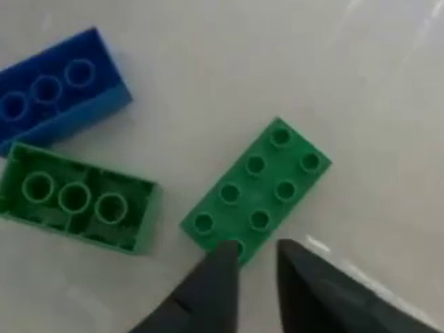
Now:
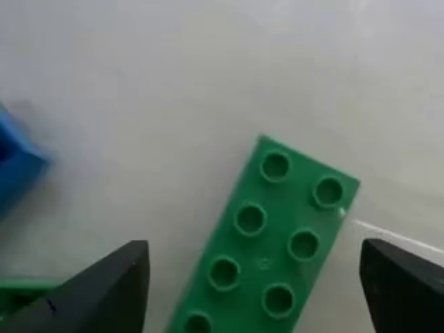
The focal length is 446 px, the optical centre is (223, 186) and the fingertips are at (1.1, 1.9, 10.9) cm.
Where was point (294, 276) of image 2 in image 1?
[273, 208]
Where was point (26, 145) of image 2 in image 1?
[125, 81]
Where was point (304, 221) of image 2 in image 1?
[289, 175]
